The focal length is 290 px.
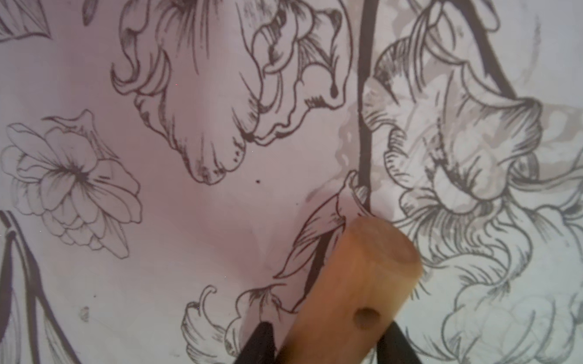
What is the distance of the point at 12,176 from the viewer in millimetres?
137

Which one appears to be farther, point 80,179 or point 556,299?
point 80,179

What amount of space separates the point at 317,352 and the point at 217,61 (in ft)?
0.28

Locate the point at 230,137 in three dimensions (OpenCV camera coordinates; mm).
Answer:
(-19, -14, 101)

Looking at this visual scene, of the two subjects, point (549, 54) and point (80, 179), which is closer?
point (549, 54)

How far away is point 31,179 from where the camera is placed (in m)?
0.13

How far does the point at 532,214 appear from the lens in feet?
0.25

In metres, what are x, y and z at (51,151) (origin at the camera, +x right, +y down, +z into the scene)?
(-0.092, -0.011, 0.127)

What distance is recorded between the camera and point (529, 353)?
87 mm

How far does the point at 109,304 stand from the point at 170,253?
0.141 feet

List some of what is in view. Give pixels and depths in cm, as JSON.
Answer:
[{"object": "white table cover", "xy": [190, 207], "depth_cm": 11.3}]

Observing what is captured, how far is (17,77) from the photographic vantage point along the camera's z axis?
0.399 ft

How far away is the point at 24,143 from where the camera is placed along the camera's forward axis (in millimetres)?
130

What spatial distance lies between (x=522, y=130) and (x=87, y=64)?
14.1cm

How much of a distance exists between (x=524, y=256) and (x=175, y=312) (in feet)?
0.42

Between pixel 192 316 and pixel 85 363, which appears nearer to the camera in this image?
pixel 192 316

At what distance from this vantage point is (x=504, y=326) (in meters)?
0.09

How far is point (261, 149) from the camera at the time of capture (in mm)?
98
